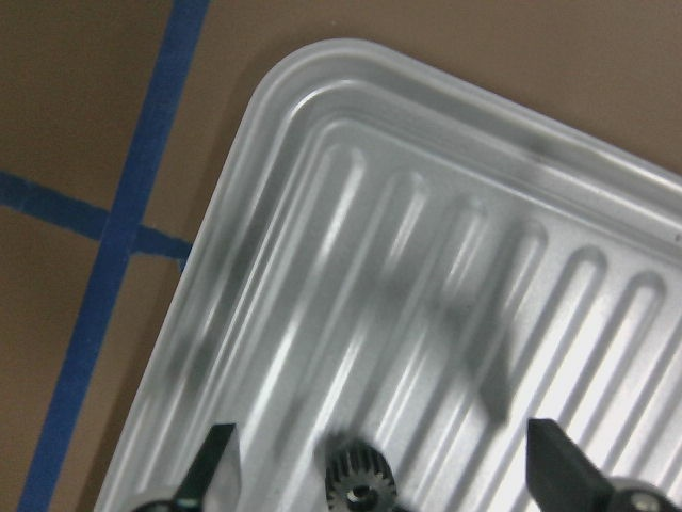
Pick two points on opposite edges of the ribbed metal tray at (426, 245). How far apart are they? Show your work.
Real size: about 12.7 cm
Edges: (388, 49), (388, 462)
Size in the image = 462 - 49 = 413 px
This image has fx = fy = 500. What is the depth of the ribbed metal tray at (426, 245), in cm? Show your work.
Depth = focal length * real size / size in the image = 500 * 12.7 / 413 = 15.4 cm
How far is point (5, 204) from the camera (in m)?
0.15
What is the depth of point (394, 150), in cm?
14.8
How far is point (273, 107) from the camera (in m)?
0.14
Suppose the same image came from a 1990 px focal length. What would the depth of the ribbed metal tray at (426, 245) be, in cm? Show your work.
Depth = focal length * real size / size in the image = 1990 * 12.7 / 413 = 61.2 cm
